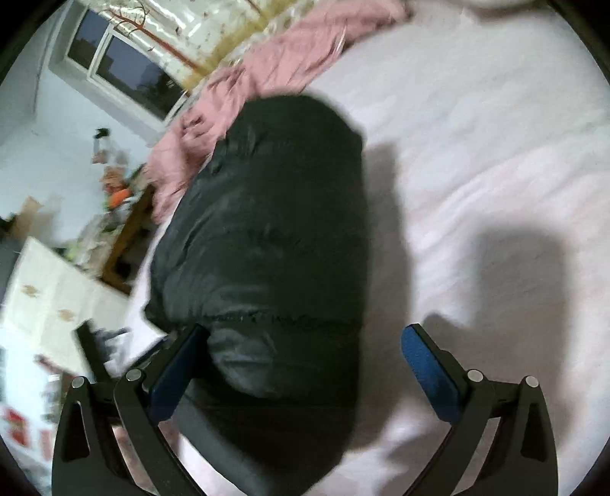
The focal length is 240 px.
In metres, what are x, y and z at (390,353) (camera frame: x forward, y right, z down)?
(0.141, 0.058, 0.065)

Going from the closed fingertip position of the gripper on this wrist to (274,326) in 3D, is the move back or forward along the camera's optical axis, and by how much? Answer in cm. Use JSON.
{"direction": "back", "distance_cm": 4.0}

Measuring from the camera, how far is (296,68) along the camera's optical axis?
0.639m

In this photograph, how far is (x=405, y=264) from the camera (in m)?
0.166

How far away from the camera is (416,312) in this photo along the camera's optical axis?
14.4cm

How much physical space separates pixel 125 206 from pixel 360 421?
6.006 ft

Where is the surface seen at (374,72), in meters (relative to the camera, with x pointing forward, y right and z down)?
(0.336, 0.136, -0.356)

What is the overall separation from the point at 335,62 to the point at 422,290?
758 mm

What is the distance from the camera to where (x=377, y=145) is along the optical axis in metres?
0.248

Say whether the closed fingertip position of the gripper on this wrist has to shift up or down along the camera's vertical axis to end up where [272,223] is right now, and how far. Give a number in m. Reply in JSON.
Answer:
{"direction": "up", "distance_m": 0.052}

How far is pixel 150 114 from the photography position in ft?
4.048

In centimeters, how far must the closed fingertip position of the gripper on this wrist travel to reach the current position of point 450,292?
9.7

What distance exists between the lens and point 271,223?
107 mm

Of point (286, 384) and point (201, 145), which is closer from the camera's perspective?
point (286, 384)

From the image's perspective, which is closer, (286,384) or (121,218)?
(286,384)

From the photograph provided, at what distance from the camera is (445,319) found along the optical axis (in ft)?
0.420

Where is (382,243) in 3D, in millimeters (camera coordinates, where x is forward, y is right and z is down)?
(188, 66, -11)

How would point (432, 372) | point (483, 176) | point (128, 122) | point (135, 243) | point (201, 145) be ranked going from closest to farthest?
point (432, 372), point (483, 176), point (201, 145), point (128, 122), point (135, 243)

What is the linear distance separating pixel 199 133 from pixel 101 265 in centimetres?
102.6

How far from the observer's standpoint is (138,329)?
0.531 metres

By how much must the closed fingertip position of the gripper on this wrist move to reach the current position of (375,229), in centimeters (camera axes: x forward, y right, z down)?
(7.0, 6.2, -6.0)

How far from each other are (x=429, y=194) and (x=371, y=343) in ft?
0.429

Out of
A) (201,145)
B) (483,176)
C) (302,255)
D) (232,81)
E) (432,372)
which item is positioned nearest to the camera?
(432,372)

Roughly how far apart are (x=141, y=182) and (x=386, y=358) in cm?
186.9

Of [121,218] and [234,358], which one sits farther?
[121,218]

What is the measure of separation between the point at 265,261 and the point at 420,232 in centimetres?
13.0

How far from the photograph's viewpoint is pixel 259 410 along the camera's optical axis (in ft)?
0.261
